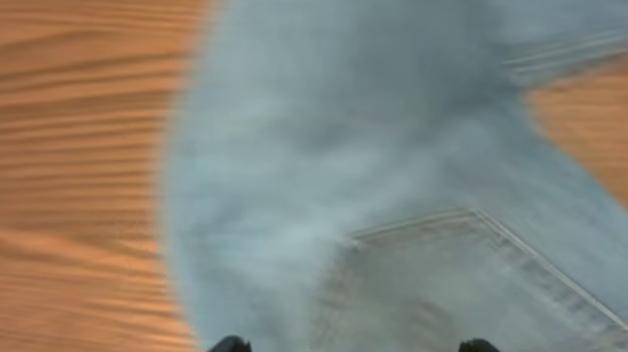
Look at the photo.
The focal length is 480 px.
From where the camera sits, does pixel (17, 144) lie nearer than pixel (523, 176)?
no

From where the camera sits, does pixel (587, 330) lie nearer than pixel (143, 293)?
yes

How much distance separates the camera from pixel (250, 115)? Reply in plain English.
Pixel (250, 115) appears at a camera distance of 279 millimeters.

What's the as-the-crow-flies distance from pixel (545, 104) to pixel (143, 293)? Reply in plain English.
The direct distance between pixel (545, 104) and pixel (143, 293) works out to 246 millimeters.

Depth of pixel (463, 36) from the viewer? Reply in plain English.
Seen from the camera, pixel (463, 36) lies at a depth of 262 millimeters.

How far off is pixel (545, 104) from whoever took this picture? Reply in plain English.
Along the camera's viewing axis, pixel (545, 104) is 251 millimeters out.

